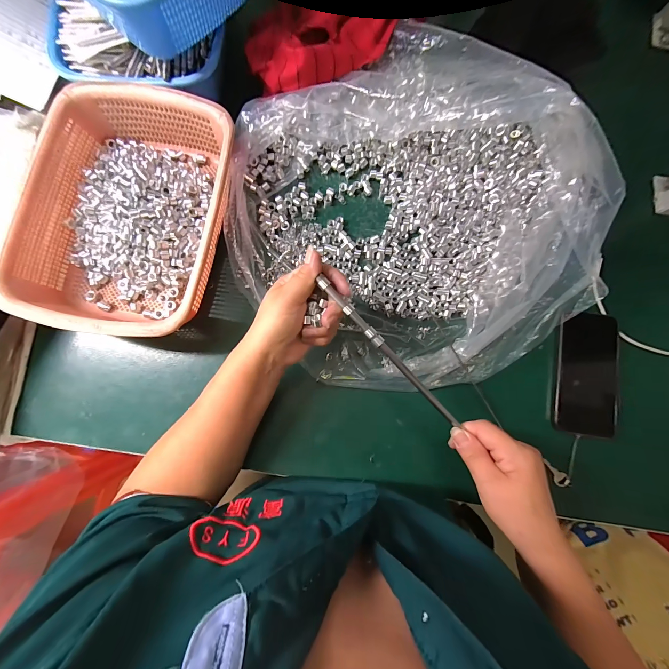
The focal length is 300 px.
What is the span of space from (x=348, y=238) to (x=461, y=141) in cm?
20.6

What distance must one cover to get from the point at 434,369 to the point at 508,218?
0.22 metres

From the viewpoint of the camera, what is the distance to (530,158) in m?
0.38

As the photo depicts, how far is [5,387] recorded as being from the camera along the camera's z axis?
35.1cm

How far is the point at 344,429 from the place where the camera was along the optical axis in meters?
0.37

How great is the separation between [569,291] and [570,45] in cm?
36.2

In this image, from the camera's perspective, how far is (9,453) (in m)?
0.79

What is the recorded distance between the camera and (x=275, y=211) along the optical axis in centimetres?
40.5

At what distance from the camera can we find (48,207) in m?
0.35

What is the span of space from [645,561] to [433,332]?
1.00 meters

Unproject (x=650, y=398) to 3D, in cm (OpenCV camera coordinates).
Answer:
(47.1, 9.5, 44.1)

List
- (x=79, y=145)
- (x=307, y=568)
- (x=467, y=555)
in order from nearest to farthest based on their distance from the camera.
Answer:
(x=307, y=568) < (x=467, y=555) < (x=79, y=145)

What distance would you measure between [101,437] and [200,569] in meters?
0.27

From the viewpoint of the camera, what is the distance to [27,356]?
0.37 metres

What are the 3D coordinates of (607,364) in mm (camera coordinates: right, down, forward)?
(358, 39, 387)

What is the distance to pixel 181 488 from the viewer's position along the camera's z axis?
0.936 ft

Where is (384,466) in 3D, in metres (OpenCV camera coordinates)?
(0.063, 0.165, 0.371)

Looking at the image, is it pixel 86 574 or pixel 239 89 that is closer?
pixel 86 574

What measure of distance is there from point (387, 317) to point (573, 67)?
0.46 m

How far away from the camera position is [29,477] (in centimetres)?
72.3

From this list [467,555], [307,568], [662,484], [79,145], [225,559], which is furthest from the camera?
[662,484]

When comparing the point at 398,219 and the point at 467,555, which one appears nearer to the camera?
the point at 467,555
